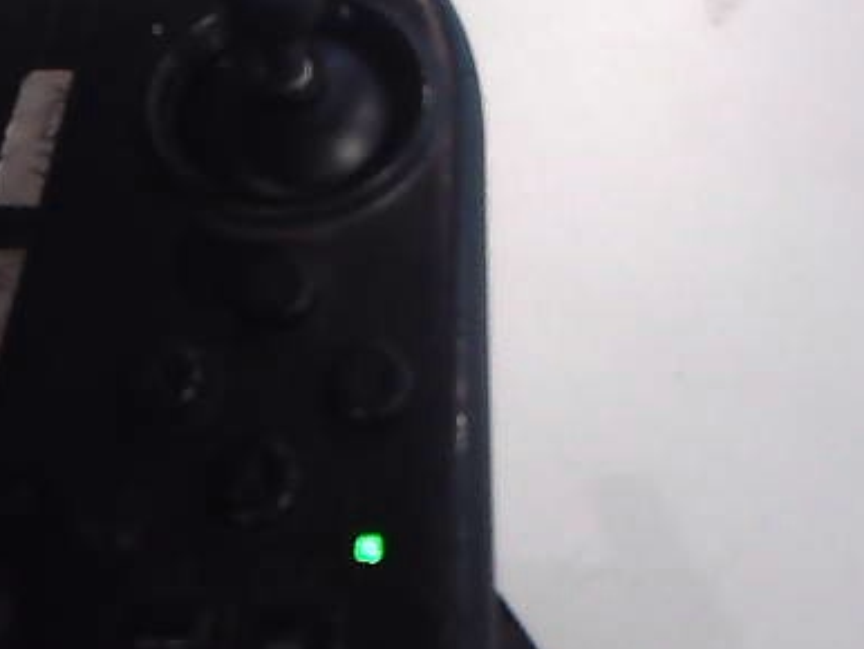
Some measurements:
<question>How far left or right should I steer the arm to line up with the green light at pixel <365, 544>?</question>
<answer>9 mm to the right</answer>
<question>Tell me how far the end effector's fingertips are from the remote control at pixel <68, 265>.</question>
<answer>38 mm</answer>
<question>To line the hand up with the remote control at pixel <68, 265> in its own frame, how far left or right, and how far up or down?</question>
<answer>21 mm to the left, 23 mm up</answer>
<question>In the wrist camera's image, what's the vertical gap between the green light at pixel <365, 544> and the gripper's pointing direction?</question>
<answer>15 mm up</answer>
